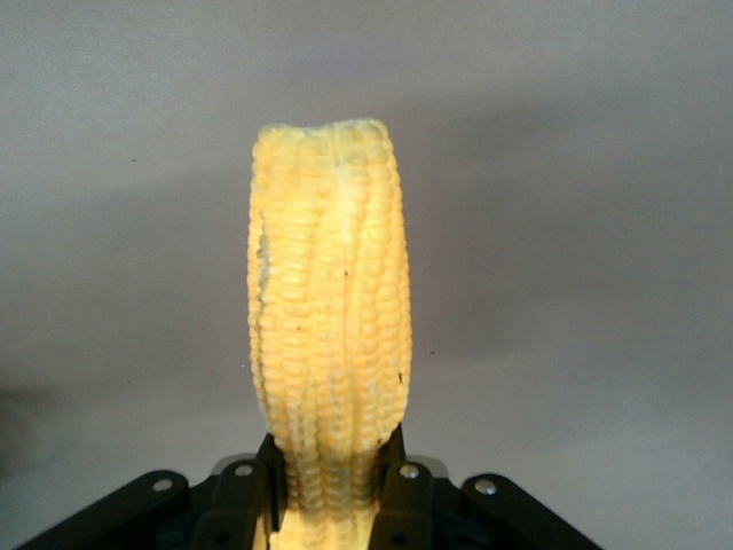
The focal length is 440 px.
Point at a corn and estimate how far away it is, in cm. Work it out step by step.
Position in the image: (326, 251)
Edge pixels: (249, 339), (411, 332)
Span in pixels = √((411 - 249)² + (339 - 332)²) = 162 px
Actual span ≈ 4.5 cm
Depth = focal length · actual span / span in pixels = 440 · 4.5 / 162 = 12.2 cm
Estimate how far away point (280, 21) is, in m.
0.229
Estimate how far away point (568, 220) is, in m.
0.285
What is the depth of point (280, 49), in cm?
23.4
